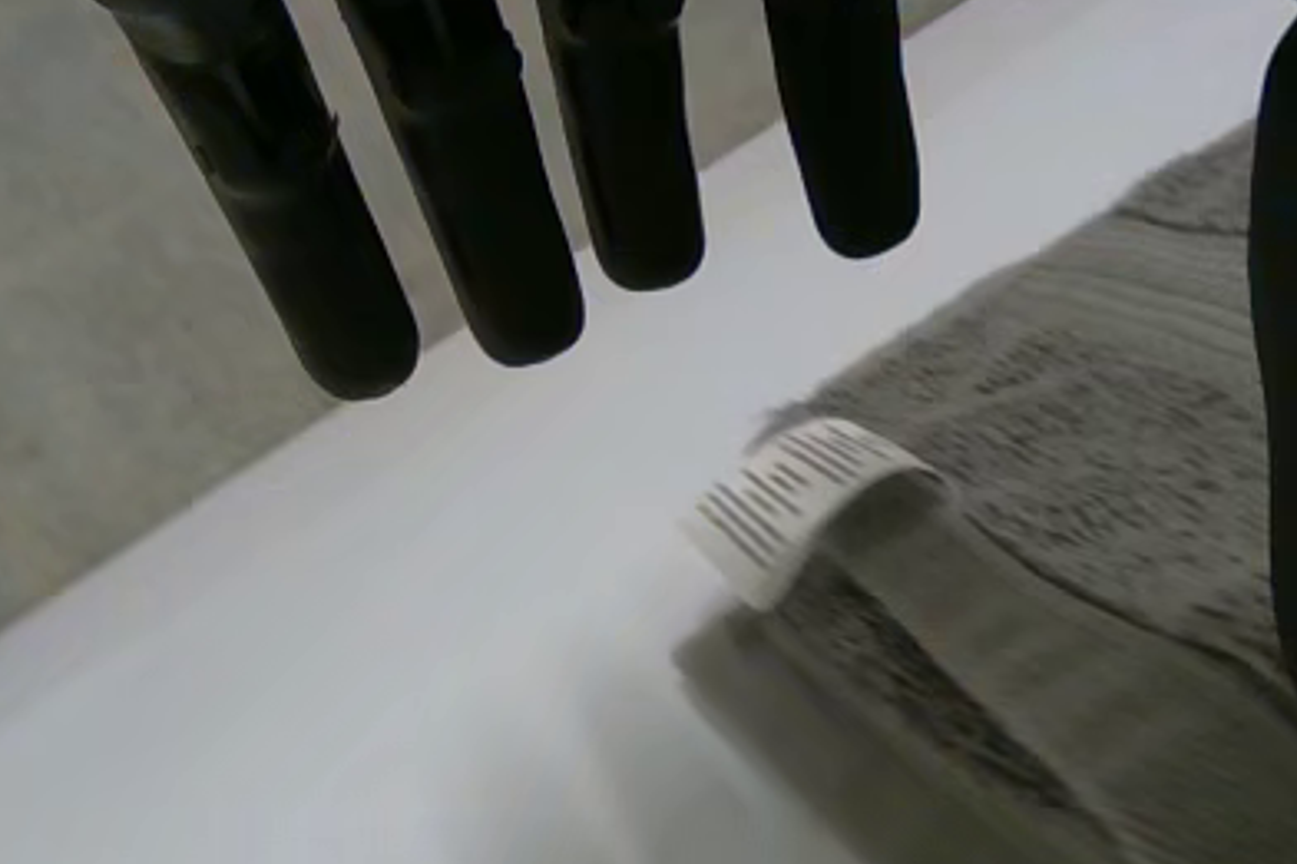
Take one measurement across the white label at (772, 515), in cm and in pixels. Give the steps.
Physical size ≈ 3.7 cm
Endpoints: (715, 567), (868, 430)
Size in the image = √((868 − 715)² + (567 − 430)²) = 205 px
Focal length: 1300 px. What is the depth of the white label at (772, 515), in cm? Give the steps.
Depth = focal length × physical size ÷ size in the image = 1300 × 3.7 ÷ 205 = 23.5 cm
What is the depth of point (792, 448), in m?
0.24
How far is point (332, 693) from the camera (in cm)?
32.5
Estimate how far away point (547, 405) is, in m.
0.43
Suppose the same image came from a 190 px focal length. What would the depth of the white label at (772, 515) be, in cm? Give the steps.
Depth = focal length × physical size ÷ size in the image = 190 × 3.7 ÷ 205 = 3.4 cm
